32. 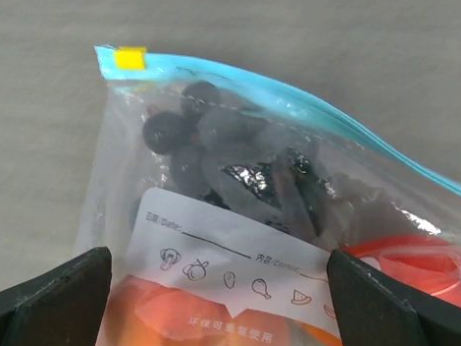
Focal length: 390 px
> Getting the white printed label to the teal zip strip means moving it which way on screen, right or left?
right
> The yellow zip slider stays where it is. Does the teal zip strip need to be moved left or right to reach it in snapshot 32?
left
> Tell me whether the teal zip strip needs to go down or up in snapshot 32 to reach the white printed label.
down
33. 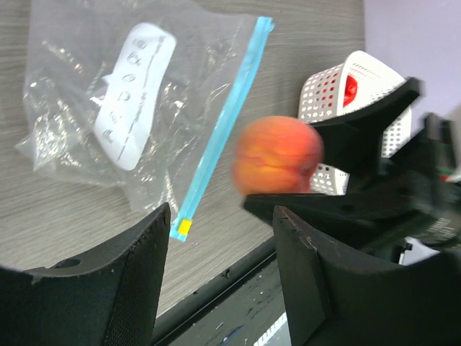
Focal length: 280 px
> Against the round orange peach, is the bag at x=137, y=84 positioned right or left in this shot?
left
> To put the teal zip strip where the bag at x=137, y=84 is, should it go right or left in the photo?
left
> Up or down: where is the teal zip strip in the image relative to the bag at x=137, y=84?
up
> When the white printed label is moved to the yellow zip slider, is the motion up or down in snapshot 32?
up
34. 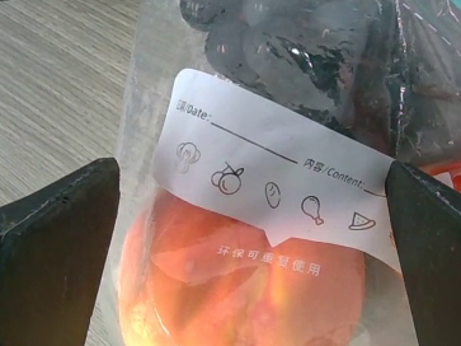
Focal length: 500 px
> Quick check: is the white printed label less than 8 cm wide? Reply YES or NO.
YES
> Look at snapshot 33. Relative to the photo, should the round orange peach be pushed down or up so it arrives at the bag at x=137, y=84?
up
